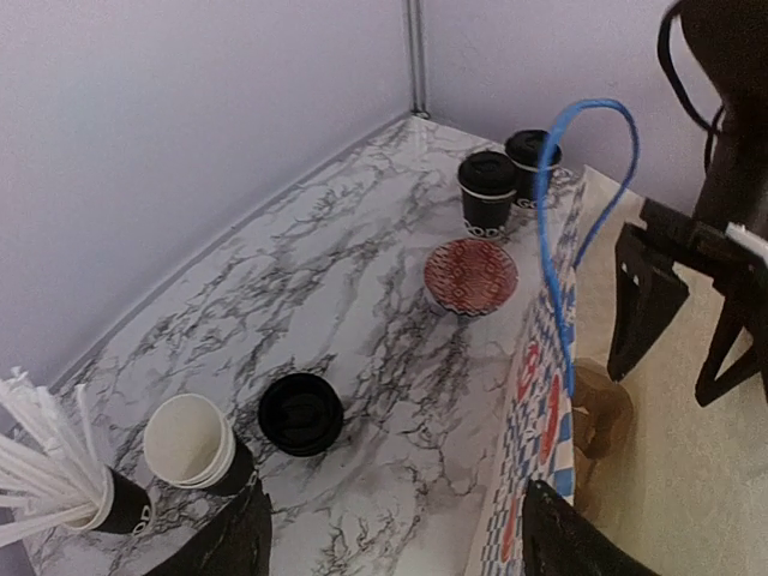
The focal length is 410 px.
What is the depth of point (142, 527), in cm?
35.5
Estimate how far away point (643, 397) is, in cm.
35.7
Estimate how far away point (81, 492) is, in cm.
28.0
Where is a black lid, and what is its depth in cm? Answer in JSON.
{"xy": [300, 407], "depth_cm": 43.2}
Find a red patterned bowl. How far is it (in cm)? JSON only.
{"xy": [471, 275], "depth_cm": 54.7}
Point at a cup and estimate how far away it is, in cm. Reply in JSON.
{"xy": [486, 173], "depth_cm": 51.7}
